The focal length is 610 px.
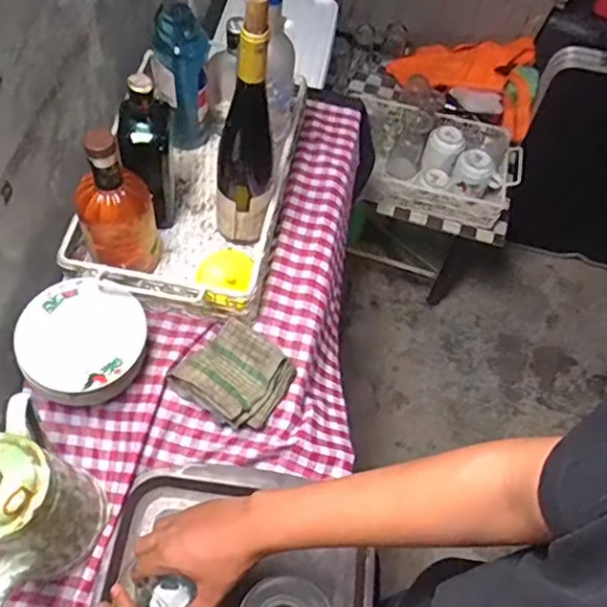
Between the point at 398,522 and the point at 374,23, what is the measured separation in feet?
4.767

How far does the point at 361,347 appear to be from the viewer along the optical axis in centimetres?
171.1

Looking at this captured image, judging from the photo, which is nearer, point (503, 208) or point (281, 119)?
point (281, 119)

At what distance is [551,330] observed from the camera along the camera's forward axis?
1838 mm

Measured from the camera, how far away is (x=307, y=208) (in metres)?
0.913

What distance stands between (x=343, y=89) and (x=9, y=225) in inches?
42.51

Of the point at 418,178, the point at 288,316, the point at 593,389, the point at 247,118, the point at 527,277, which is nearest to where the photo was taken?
the point at 247,118

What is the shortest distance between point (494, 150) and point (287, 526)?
127.2 cm

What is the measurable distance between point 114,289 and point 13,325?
0.126 meters

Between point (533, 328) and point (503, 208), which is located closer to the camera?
point (503, 208)

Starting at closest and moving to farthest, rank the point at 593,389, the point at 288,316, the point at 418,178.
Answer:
the point at 288,316 < the point at 418,178 < the point at 593,389

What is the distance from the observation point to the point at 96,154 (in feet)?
2.188

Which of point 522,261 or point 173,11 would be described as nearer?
point 173,11

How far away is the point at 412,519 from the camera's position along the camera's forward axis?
45.5 centimetres

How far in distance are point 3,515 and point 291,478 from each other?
0.336m

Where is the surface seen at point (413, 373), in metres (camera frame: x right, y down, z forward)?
(0.304, 0.196, 1.695)

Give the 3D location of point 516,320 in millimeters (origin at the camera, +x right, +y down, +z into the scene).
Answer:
(640, 51, 1848)

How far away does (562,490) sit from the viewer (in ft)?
1.211

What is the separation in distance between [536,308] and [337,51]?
0.969 m

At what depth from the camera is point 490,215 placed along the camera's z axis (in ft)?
4.638

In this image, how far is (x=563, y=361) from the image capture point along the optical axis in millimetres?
1781

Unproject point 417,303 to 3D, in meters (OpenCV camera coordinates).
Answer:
(0.340, -0.001, 1.820)

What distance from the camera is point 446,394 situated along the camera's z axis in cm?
166.7
